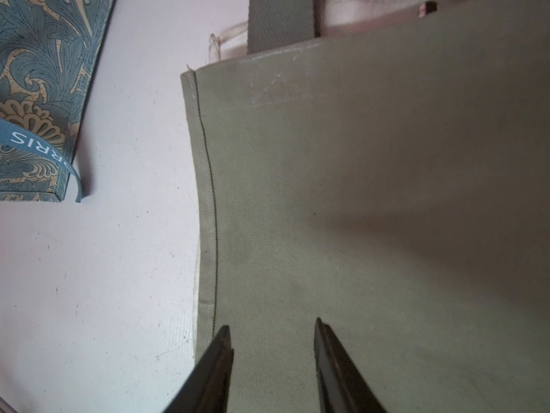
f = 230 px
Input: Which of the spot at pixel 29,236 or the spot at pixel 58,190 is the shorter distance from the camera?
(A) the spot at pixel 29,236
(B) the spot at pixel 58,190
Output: (B)
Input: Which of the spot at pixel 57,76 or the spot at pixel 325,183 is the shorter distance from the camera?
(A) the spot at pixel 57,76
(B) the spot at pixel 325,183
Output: (B)
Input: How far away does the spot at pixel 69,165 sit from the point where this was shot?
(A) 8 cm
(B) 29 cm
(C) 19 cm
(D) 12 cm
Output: (B)
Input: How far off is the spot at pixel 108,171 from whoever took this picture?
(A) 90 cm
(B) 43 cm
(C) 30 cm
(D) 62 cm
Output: (C)
